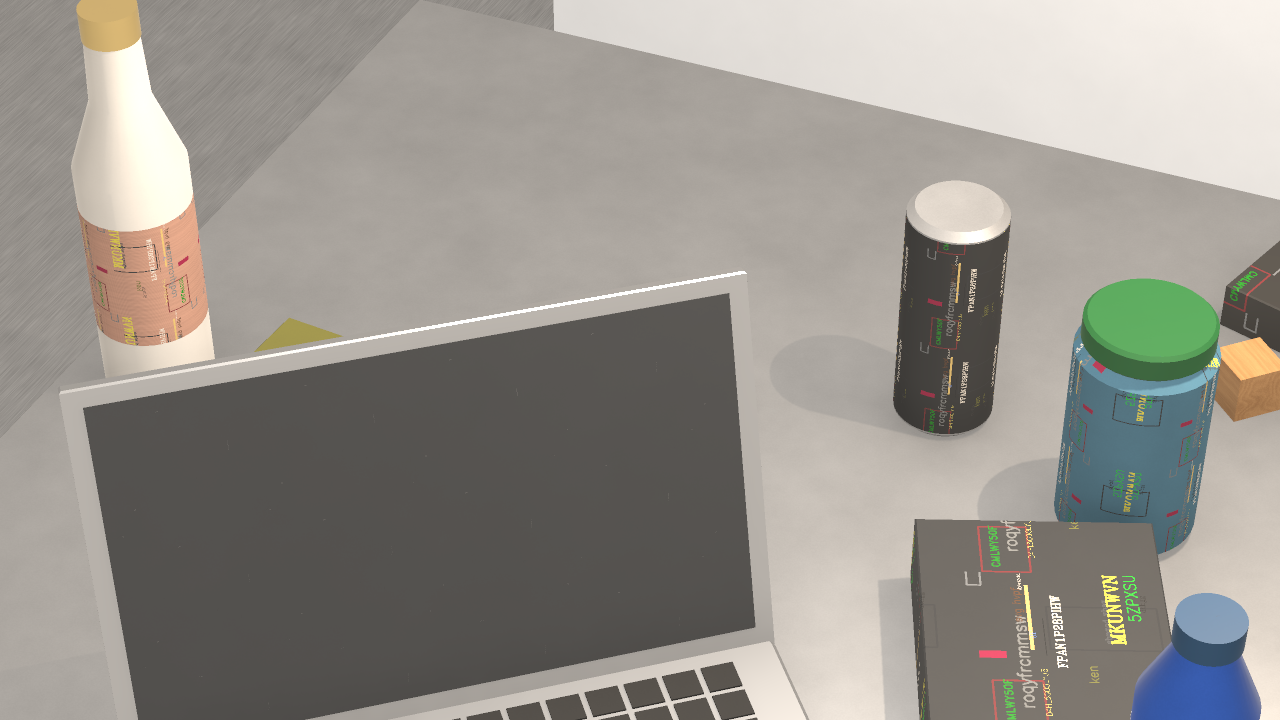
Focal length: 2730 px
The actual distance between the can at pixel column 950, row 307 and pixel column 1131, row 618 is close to 0.20 m.
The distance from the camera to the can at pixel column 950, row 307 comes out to 1.39 m.
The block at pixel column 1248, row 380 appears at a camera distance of 1.44 m.
